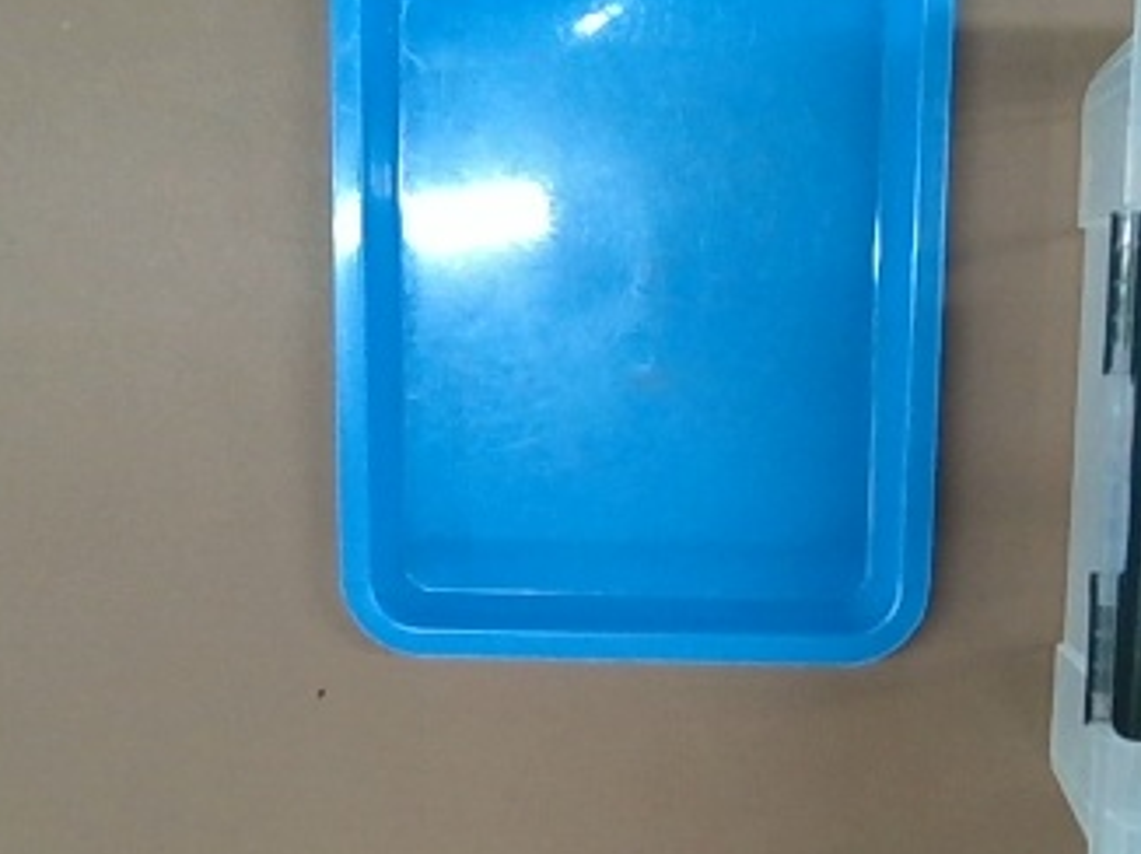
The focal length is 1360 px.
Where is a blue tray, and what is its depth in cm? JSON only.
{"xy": [645, 117], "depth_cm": 60.4}
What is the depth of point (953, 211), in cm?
60.7
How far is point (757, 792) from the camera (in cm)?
65.1
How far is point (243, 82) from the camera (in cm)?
60.8
